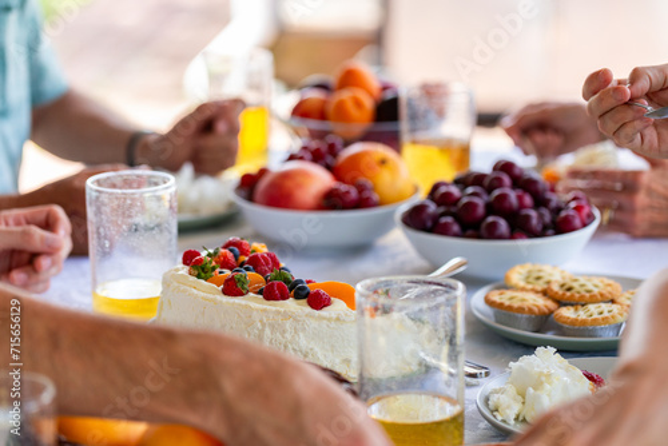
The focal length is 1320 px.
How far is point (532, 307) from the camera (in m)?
1.134
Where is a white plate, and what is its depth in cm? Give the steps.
Position in the image: (549, 326)
Endpoints: (473, 314), (619, 338)
Size in pixels = √((619 - 473)² + (338 - 314)²) = 148 px
Physical size ≈ 12.5 cm
Depth = focal length × physical size / size in pixels = 1320 × 12.5 / 148 = 111.5 cm
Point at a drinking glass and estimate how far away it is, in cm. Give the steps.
Position in the image: (130, 239)
Endpoints: (126, 315), (134, 171)
Size in pixels = √((134 - 126)² + (315 - 171)²) = 144 px
Physical size ≈ 13.3 cm
Depth = focal length × physical size / size in pixels = 1320 × 13.3 / 144 = 121.9 cm
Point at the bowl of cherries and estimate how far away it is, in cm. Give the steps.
Position in the image: (497, 222)
Endpoints: (396, 219), (599, 222)
Size in pixels = √((599 - 396)² + (222 - 219)²) = 203 px
Physical size ≈ 20.0 cm
Depth = focal length × physical size / size in pixels = 1320 × 20.0 / 203 = 130.0 cm
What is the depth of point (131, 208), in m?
1.209
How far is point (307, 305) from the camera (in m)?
1.025
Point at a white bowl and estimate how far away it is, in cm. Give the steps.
Position in the image: (498, 250)
Endpoints: (410, 242), (581, 247)
Size in pixels = √((581 - 410)² + (247 - 242)²) = 171 px
Physical size ≈ 16.6 cm
Depth = focal length × physical size / size in pixels = 1320 × 16.6 / 171 = 128.1 cm
